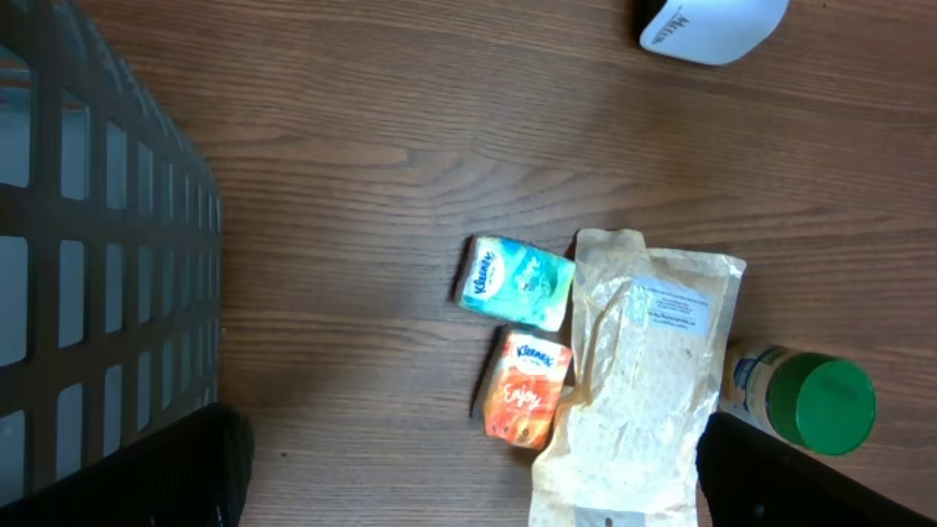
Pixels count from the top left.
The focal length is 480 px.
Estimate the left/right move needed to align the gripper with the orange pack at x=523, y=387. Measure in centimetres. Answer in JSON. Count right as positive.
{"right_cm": 3.6}
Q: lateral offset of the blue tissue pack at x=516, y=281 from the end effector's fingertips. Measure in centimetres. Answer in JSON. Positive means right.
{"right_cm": 3.1}
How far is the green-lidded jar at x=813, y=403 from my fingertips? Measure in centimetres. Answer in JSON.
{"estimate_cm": 32.0}
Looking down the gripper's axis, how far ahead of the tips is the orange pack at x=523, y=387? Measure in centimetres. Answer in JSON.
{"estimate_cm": 19.0}
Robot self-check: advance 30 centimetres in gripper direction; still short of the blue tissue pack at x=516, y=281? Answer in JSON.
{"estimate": false}
